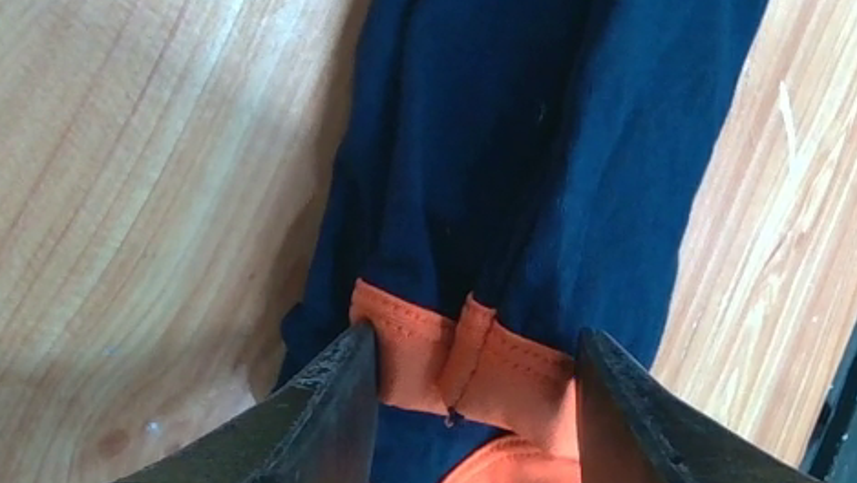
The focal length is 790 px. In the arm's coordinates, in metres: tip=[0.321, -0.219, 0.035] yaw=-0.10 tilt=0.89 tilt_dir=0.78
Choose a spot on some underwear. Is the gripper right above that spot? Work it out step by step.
Underwear: at (569, 6)
Where the gripper would land: (476, 343)
Error right in the picture ≈ 0.024 m
Error up in the picture ≈ 0.063 m
Picture right, in the arm's axes = (cos(yaw), sin(yaw)) = (cos(-0.10), sin(-0.10)) = (0.995, -0.100)
Picture up, in the arm's axes = (-sin(yaw), cos(yaw)) = (0.100, 0.995)
Move = error right · picture right + error up · picture up = 0.024 · (0.995, -0.100) + 0.063 · (0.100, 0.995) = (0.030, 0.060) m
Target = tip + move = (0.321, -0.219) + (0.030, 0.060) = (0.351, -0.159) m
Distance to move = √(0.030² + 0.060²) = 0.067 m
Lined up (within 0.02 m)? 0.067 ≥ 0.02, so no
